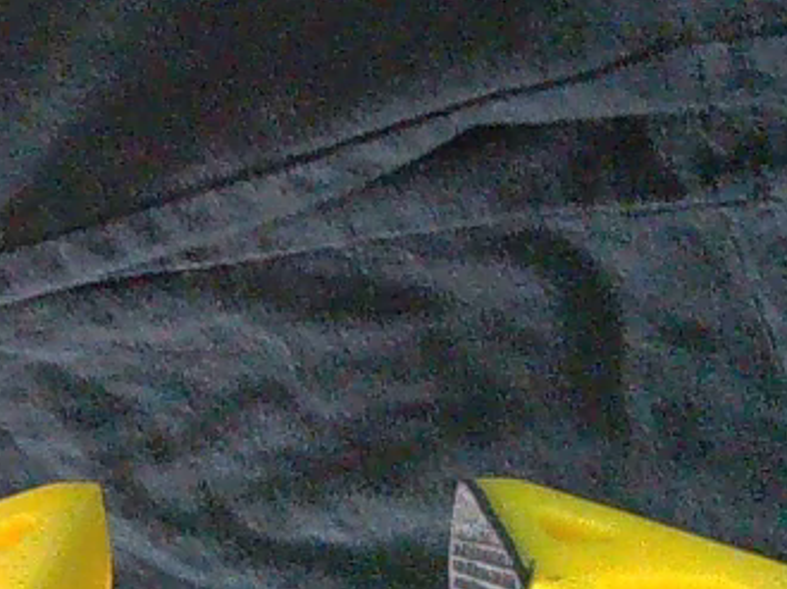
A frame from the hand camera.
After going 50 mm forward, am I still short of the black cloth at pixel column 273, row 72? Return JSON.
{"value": true}

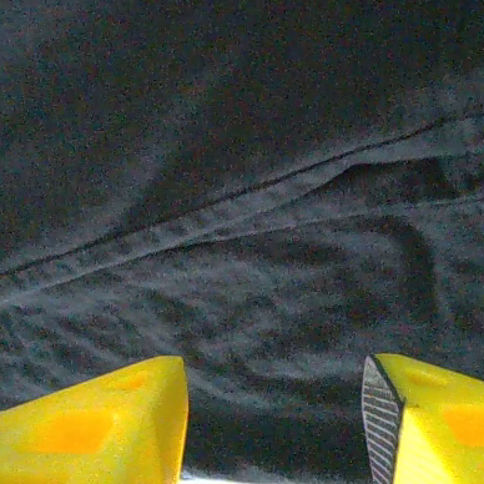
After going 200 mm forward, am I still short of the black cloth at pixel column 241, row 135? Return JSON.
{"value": false}

